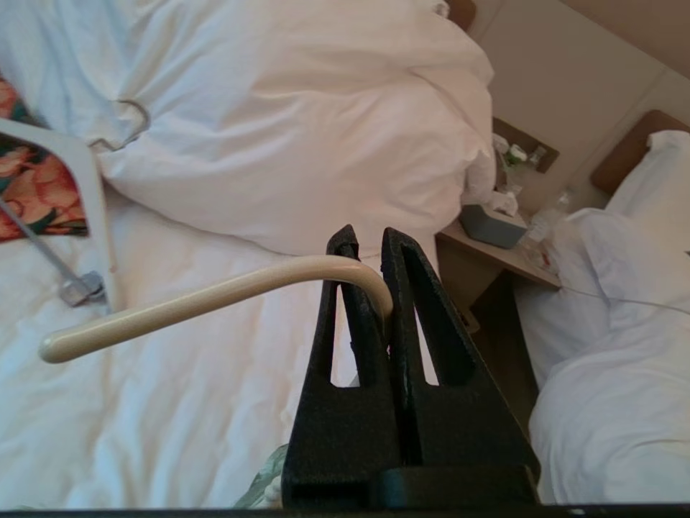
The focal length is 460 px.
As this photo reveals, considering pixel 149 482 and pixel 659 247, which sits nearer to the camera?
pixel 149 482

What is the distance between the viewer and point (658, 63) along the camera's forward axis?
55.96 inches

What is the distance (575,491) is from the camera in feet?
2.827

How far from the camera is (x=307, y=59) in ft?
2.317

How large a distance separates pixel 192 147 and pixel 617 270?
1.118 metres

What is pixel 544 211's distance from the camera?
147.5 centimetres

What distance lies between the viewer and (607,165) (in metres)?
1.601

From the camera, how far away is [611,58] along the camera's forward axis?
4.654ft

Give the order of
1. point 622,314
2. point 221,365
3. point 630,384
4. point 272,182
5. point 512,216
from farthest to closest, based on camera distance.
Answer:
1. point 512,216
2. point 622,314
3. point 630,384
4. point 272,182
5. point 221,365

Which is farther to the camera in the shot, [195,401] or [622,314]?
[622,314]

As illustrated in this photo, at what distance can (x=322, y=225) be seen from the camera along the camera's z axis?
2.578 feet

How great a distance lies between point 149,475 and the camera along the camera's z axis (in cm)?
45.8

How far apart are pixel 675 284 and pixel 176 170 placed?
1.185m

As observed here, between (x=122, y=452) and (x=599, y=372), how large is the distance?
923 mm

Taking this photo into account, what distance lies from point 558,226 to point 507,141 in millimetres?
335

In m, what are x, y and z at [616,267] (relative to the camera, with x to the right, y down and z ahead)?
(0.725, 0.025, 1.242)

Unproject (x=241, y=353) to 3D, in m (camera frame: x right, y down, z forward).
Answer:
(-0.139, 0.126, 0.616)

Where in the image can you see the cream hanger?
[201,298]

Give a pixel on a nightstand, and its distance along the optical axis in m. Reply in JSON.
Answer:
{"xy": [503, 247], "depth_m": 1.399}
